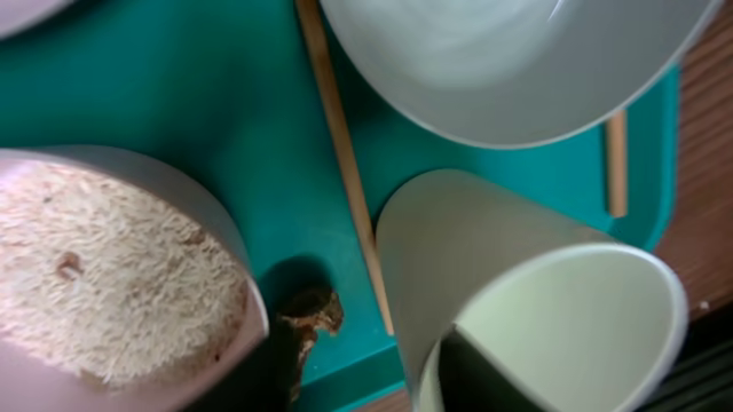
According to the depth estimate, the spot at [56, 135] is 12.6 cm from the camera.
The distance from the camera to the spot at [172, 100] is 12.9 cm.
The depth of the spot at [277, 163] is 14.5 cm.
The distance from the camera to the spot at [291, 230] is 15.8 cm.
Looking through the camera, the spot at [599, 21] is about 12.7 cm away.
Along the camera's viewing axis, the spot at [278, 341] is 8.1 cm out.
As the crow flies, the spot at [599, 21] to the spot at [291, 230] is 13.8 cm.
